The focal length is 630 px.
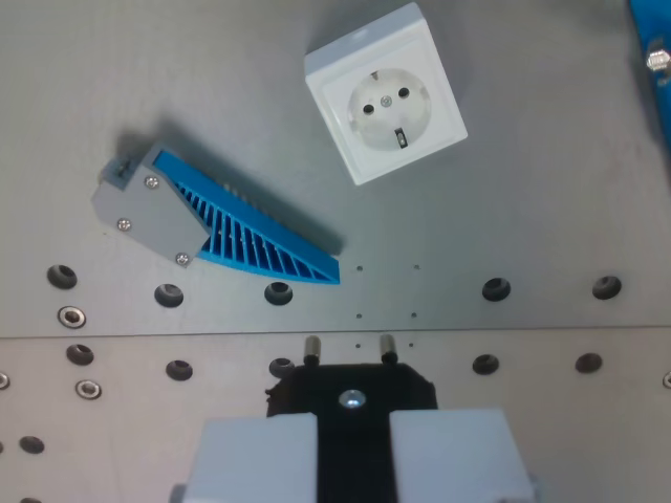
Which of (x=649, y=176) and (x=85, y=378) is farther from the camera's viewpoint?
(x=85, y=378)

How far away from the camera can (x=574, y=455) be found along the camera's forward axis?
0.484 m

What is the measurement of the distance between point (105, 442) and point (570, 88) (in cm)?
39.2

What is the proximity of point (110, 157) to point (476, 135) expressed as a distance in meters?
0.208

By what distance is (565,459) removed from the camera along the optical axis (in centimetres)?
48.6

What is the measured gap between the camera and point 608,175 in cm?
37.6

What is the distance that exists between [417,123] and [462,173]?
6.8 centimetres

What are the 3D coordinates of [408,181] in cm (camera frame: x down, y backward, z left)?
(-4.9, -37.4, -4.2)

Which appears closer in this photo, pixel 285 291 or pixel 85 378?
pixel 285 291

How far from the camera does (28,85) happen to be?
344mm

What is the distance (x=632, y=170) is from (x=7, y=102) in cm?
35.3

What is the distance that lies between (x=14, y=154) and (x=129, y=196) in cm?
8.5

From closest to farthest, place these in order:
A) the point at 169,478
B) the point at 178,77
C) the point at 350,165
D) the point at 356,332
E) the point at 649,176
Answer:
the point at 350,165 → the point at 178,77 → the point at 649,176 → the point at 356,332 → the point at 169,478

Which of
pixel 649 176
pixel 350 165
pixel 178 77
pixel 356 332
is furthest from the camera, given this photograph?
pixel 356 332

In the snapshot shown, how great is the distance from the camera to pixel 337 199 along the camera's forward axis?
1.240ft

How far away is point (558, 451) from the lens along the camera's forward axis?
482 millimetres

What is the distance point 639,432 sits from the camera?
0.474 metres

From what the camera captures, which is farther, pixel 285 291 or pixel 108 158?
pixel 285 291

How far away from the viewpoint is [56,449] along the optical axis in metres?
0.472

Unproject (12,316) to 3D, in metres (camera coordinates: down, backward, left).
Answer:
(0.034, -0.415, 0.210)

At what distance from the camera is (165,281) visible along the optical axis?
0.403 m

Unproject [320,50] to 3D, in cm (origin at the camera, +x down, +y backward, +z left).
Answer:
(-11.1, -33.0, 0.9)

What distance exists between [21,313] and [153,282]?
9.0cm
